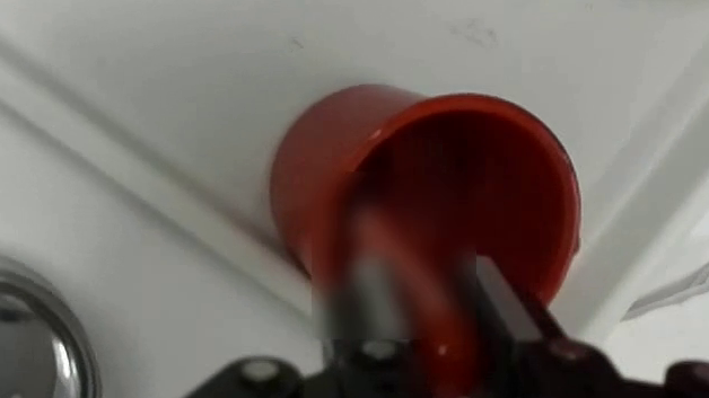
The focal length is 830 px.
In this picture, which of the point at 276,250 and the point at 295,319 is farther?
the point at 295,319

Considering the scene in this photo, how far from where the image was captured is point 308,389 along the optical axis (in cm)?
12.1

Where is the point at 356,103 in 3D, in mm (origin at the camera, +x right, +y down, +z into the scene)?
(0, -33, 290)

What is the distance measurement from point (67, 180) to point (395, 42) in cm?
13.5

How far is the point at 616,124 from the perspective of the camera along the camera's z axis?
36.9 centimetres

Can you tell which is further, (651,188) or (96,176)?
(651,188)

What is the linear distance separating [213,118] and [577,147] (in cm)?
15.8

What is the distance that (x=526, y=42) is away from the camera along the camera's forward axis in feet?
1.129

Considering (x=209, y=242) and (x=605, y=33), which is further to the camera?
(x=605, y=33)

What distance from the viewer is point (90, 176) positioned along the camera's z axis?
0.295m

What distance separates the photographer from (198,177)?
309 mm

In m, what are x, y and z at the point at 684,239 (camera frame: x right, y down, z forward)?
(0.150, 0.019, 0.397)

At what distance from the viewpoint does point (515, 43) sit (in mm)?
343

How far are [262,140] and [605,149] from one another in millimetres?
152

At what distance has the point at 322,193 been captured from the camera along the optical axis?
241 millimetres

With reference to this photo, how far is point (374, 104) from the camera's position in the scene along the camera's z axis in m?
0.279

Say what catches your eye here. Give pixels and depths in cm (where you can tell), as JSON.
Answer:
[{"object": "red handle", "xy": [448, 365]}, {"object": "cup", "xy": [506, 186], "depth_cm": 29.6}]

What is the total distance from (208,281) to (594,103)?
0.585 ft
